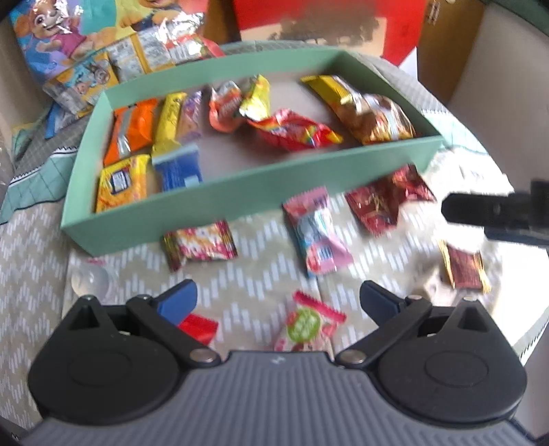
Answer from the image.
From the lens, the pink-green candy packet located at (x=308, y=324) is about 16.8cm away.
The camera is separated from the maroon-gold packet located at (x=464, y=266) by 18.8cm.
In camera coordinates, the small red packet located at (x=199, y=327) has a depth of 16.2cm.
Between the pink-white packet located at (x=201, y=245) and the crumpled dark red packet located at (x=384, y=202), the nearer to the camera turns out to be the pink-white packet.
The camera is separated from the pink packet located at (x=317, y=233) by 20.8cm.
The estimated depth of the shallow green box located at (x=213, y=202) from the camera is 19.5cm.
